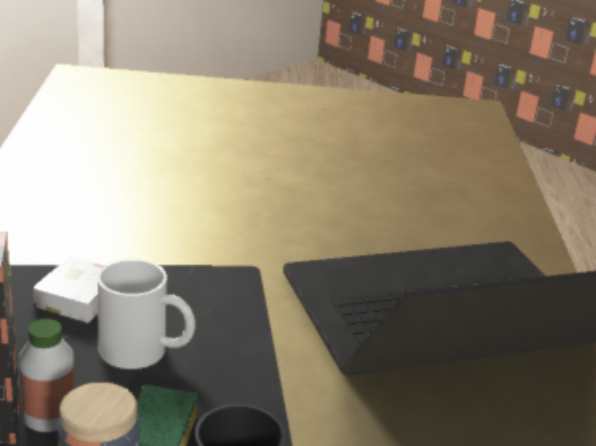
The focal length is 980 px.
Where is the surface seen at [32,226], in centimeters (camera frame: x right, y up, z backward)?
(-35.2, -0.4, -128.7)

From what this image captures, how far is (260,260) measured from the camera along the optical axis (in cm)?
126.0

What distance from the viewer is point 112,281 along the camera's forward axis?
105.4 centimetres

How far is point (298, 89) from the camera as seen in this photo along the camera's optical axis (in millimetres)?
1806

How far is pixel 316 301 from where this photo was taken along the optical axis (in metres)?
1.165

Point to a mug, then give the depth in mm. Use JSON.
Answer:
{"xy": [136, 315], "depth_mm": 1008}

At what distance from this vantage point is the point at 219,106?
1702 mm

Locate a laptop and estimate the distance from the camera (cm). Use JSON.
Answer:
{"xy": [467, 311], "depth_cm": 95.2}

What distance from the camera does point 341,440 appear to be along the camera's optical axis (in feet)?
3.185

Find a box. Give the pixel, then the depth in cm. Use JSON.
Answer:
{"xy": [70, 289], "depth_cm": 111.5}

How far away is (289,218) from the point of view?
136.7cm

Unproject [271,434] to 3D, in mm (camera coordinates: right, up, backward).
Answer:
(-23, -189, -872)

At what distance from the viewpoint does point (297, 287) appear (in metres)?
1.190
